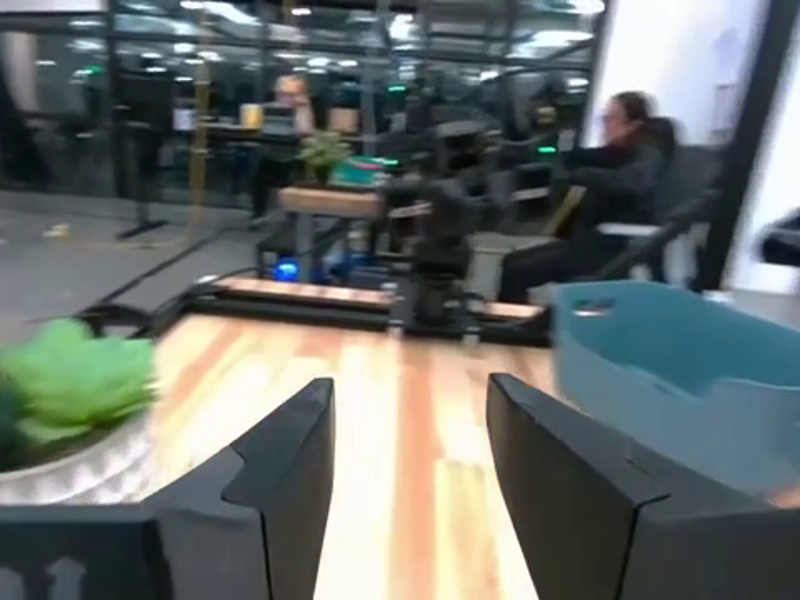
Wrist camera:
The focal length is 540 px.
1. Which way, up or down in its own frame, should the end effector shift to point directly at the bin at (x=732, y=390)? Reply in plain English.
In the tool frame, pointing straight at the bin at (x=732, y=390) requires the gripper to move down.
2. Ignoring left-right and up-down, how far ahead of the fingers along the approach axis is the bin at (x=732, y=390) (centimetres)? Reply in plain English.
Along the gripper's pointing direction, the bin at (x=732, y=390) lies ahead of the fingertips by 28.9 centimetres.
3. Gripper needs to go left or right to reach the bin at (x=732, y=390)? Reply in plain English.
In the photo, the bin at (x=732, y=390) is found to the right of the gripper.
